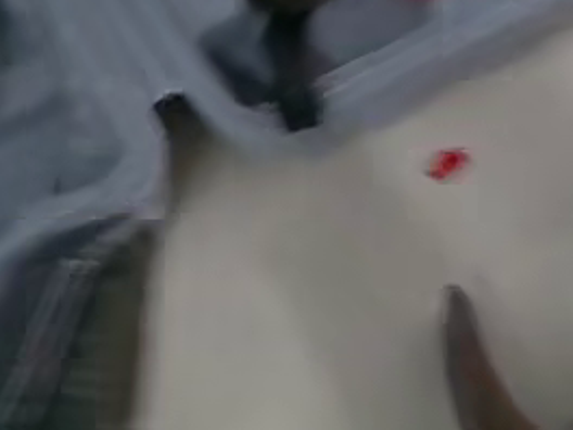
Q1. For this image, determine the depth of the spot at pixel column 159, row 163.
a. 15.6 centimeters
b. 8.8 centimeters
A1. a

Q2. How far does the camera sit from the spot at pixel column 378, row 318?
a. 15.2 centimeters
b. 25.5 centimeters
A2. a

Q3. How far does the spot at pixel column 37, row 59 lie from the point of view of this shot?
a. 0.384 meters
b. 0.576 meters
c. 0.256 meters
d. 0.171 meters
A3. d

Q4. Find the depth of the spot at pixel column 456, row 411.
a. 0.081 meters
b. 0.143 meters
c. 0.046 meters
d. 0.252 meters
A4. b

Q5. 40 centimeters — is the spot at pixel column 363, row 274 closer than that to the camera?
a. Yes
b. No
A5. a

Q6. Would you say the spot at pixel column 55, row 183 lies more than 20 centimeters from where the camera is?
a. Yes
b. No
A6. b

